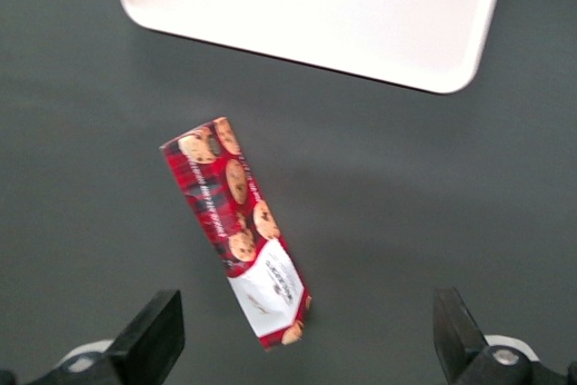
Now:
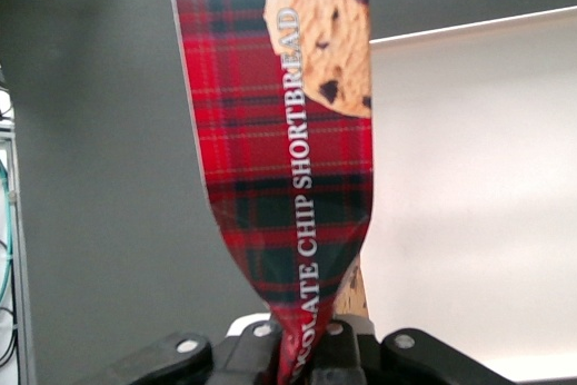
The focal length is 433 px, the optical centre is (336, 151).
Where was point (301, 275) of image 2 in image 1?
moved
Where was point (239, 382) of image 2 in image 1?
on the gripper
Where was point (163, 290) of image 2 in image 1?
out of view
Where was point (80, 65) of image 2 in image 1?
out of view
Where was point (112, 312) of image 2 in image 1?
out of view
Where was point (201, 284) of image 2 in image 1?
out of view
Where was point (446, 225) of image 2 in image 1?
out of view
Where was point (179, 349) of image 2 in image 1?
on the gripper
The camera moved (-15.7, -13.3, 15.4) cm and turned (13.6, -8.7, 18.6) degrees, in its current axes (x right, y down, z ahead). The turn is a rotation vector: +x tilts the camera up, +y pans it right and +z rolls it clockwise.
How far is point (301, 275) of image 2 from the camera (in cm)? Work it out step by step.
Same point in image 1: it moved, so can't triangulate
Depth by eye ≈ 10.4 cm
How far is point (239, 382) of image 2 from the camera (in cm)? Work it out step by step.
Same point in image 1: it moves with the camera, so can't triangulate
Depth by eye ≈ 8.8 cm
